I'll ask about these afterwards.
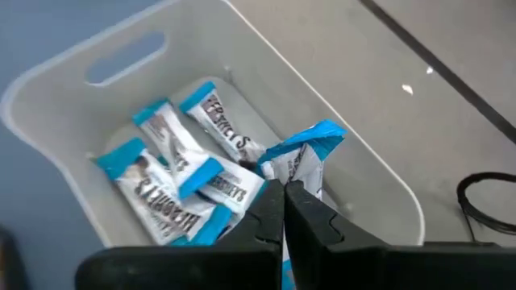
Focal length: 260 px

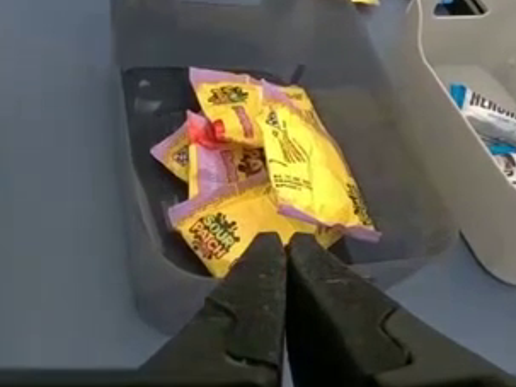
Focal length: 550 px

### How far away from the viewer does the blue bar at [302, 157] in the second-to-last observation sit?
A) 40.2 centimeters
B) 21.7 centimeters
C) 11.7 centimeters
C

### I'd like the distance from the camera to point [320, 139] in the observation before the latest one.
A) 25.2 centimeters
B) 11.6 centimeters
B

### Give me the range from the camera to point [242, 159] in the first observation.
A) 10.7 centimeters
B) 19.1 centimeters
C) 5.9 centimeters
B

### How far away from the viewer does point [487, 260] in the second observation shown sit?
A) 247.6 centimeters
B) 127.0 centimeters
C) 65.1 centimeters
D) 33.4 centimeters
D

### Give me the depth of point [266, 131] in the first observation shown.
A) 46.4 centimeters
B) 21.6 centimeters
B

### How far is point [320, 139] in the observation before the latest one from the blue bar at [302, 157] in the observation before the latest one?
1.1 centimeters

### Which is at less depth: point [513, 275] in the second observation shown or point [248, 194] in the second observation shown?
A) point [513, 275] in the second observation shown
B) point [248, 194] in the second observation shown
B

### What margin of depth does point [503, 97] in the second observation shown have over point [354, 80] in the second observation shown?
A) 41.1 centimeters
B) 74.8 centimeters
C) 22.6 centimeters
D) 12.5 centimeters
D

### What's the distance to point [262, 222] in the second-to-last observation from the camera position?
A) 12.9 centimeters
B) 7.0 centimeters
B

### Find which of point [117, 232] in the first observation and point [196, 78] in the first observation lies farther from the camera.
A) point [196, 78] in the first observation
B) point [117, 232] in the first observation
A

